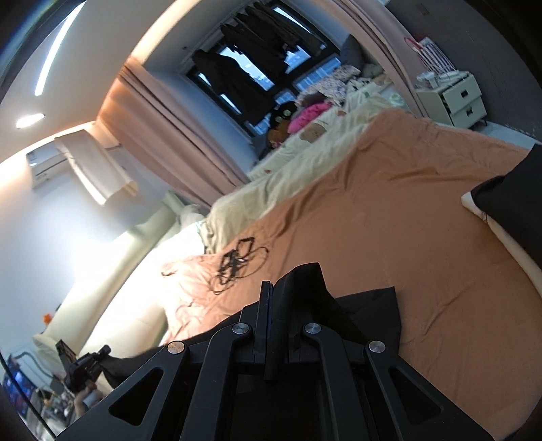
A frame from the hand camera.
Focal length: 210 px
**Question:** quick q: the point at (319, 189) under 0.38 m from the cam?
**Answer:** no

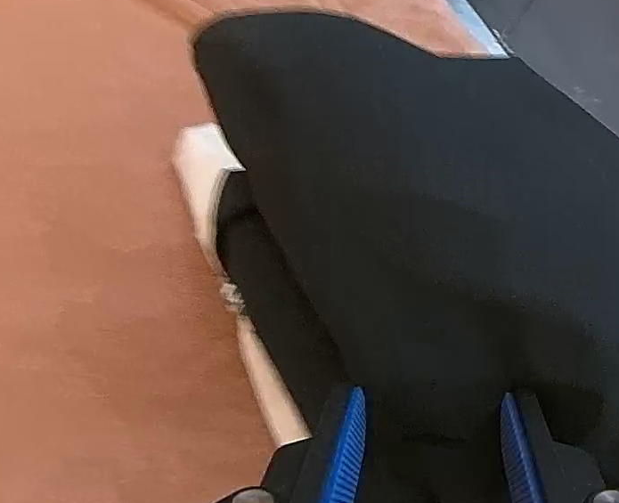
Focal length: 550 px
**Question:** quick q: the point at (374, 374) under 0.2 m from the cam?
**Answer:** yes

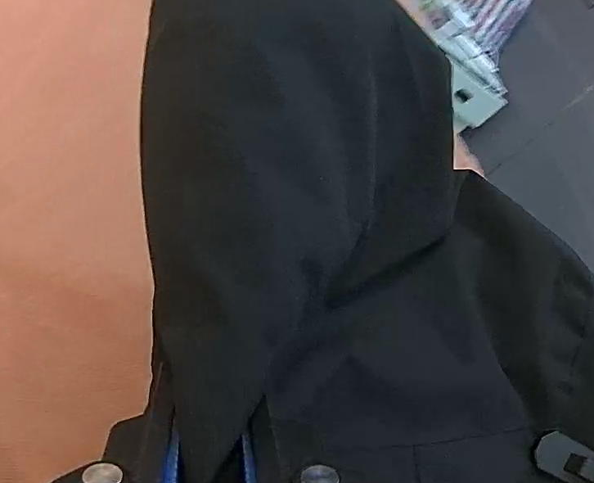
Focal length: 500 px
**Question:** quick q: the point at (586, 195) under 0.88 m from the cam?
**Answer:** no

